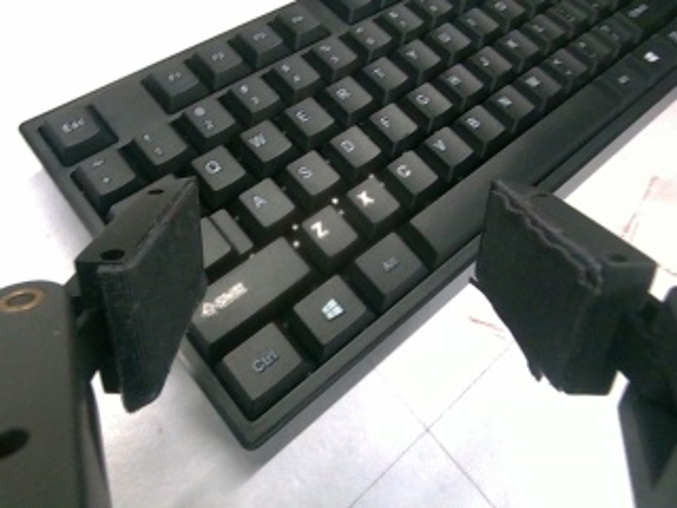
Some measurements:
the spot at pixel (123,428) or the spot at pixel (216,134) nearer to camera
The spot at pixel (123,428).
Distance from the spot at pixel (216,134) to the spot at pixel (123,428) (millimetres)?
Looks like 94mm.
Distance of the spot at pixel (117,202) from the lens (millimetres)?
137mm or so.
